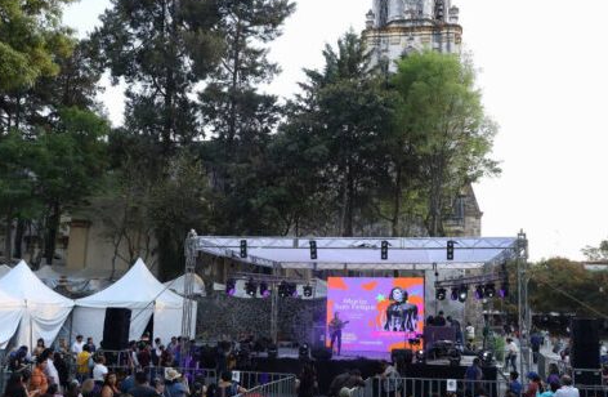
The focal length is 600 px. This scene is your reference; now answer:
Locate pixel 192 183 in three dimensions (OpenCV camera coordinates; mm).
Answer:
(-5871, -761, 32287)

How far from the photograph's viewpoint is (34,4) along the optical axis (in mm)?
12592

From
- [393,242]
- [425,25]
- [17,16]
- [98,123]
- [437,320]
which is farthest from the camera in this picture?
[425,25]

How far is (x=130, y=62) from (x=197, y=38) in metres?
4.60

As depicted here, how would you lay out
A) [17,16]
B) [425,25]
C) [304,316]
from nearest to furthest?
[17,16]
[304,316]
[425,25]

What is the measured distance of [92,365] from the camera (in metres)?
14.3

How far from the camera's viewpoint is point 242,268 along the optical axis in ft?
123

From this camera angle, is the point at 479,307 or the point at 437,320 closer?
the point at 437,320

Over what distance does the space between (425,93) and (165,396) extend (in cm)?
2567

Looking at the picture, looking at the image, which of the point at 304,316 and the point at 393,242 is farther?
the point at 304,316

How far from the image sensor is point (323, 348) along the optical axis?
678 inches

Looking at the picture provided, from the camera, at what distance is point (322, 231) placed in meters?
36.5

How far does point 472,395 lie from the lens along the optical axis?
12640 mm

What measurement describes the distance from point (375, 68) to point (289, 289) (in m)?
19.2

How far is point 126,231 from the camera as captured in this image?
112 feet

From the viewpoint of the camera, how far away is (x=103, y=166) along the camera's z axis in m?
36.3

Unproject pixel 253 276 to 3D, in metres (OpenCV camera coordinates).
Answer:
(-1.76, 2.72, 20.94)

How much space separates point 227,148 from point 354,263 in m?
16.1

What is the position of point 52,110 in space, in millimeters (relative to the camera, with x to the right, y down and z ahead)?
(-16007, -5580, 39543)

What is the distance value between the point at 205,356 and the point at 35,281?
28.5 ft

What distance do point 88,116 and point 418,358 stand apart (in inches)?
1016

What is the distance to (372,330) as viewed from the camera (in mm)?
20117

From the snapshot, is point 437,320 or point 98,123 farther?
point 98,123
